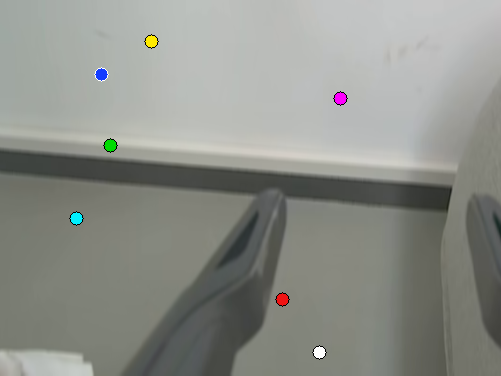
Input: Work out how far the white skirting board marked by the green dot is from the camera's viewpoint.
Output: 22.1 inches
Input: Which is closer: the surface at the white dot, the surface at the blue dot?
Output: the surface at the white dot
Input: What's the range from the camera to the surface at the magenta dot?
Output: 18.0 inches
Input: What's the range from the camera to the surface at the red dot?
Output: 18.4 inches
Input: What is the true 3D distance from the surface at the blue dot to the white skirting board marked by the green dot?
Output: 3.3 inches
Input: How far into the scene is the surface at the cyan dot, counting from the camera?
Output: 22.4 inches
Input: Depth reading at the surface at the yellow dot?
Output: 18.5 inches
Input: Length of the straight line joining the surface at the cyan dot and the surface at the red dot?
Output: 9.9 inches
